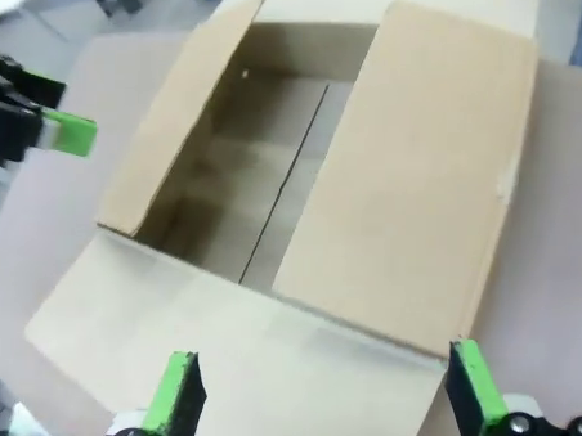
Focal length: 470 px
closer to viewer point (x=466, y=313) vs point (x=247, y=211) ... point (x=466, y=313)
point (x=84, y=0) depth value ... 280.4 cm
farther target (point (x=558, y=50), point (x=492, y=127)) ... point (x=558, y=50)
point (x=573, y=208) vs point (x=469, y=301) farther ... point (x=573, y=208)
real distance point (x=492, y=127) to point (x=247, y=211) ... 27.4 cm
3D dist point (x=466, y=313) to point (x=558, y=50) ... 141.6 cm
